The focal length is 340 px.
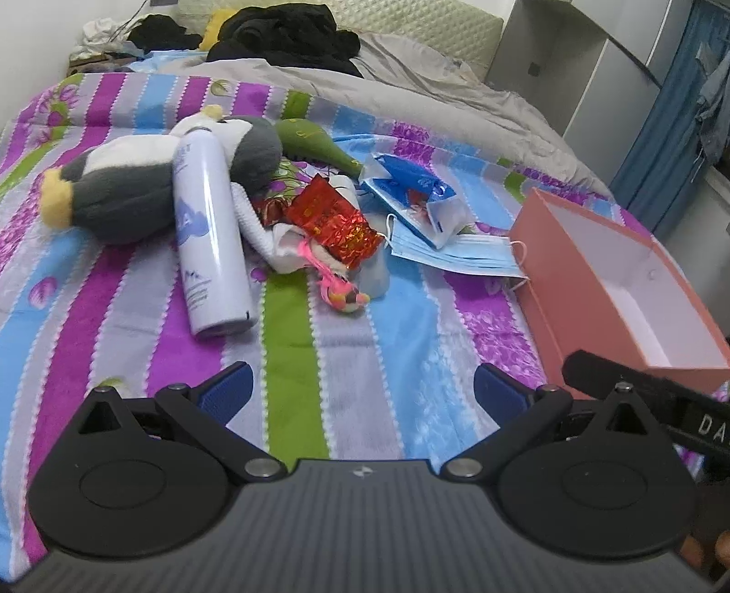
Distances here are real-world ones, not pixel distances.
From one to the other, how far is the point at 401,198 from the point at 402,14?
1.694m

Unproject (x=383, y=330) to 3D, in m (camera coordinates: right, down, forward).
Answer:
(0.018, 0.033, 0.336)

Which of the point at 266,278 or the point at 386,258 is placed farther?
the point at 386,258

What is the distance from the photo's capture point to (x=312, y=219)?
362mm

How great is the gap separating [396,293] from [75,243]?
1.303 ft

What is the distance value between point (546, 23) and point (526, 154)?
5.714ft

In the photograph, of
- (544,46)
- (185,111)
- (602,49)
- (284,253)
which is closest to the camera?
(284,253)

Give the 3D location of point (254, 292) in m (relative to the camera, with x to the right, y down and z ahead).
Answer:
(-0.113, -0.004, 0.340)

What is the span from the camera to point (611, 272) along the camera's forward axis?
52.2cm

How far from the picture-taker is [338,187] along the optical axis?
16.12 inches

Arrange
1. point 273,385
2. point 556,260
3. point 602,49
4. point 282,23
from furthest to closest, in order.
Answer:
1. point 602,49
2. point 282,23
3. point 556,260
4. point 273,385

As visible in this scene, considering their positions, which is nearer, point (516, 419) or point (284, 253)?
point (516, 419)

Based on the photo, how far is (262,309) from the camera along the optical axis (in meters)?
0.325

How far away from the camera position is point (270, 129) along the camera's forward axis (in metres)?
0.409

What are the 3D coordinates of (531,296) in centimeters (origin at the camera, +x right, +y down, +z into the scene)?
(21.2, 0.1, 40.3)

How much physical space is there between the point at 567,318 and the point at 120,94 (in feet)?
2.771

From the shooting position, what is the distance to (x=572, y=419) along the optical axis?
78 mm

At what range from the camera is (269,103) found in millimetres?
556

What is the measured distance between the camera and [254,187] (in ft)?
1.316

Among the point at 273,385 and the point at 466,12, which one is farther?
the point at 466,12

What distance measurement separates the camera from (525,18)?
1.426m

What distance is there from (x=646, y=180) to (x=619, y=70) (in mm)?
839

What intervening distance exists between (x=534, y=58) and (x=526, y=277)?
2181mm
